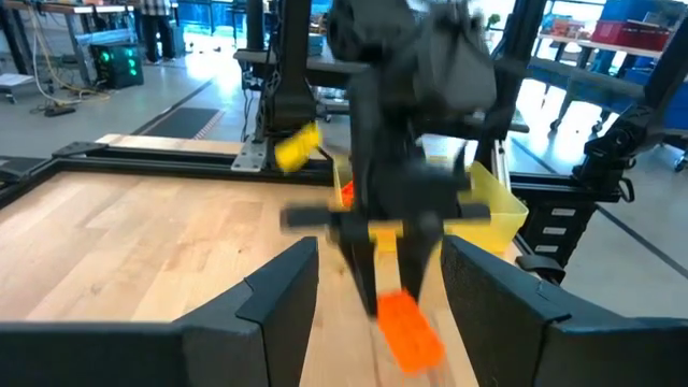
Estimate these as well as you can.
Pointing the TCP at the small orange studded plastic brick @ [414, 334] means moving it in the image down.
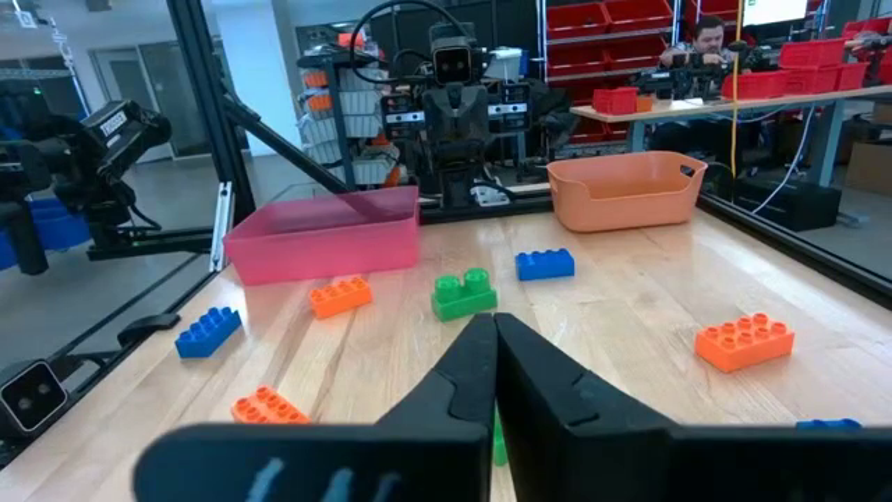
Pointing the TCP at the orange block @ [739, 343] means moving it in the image down.
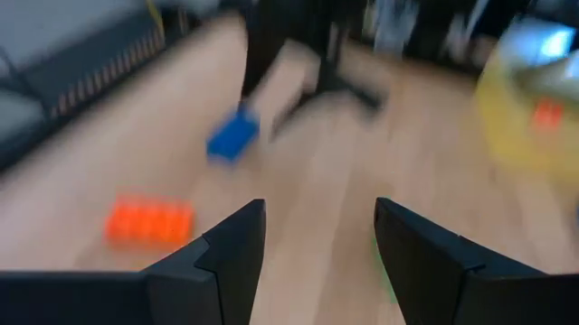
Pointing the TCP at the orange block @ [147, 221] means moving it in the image down.
